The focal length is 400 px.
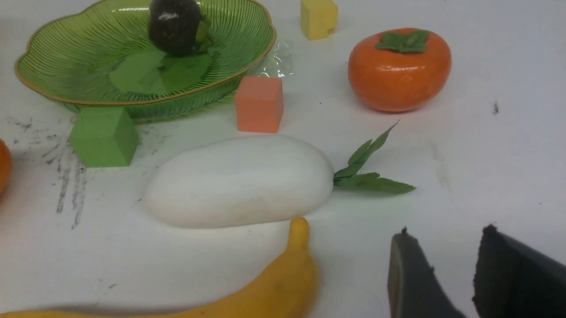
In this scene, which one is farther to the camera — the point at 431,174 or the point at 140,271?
the point at 431,174

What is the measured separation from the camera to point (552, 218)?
0.28 metres

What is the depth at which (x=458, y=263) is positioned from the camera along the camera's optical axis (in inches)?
10.08

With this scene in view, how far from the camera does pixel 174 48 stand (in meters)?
0.43

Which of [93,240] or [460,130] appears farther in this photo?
[460,130]

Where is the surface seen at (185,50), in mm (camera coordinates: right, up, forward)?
(-115, 126, 435)

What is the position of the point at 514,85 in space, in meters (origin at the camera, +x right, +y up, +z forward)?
(0.220, 0.080, 0.398)

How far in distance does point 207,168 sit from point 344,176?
0.330ft

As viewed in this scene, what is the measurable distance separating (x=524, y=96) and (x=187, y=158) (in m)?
0.32

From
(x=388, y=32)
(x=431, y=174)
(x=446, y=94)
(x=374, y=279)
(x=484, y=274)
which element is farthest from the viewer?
(x=446, y=94)

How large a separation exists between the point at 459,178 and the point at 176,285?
21.9 centimetres

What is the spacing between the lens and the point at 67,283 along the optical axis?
254 millimetres

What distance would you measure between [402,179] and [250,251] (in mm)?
129

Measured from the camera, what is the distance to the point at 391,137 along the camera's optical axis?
0.35m

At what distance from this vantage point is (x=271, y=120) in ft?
1.14

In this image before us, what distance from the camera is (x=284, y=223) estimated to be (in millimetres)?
283

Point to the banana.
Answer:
(273,287)

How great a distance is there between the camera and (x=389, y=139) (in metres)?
0.34
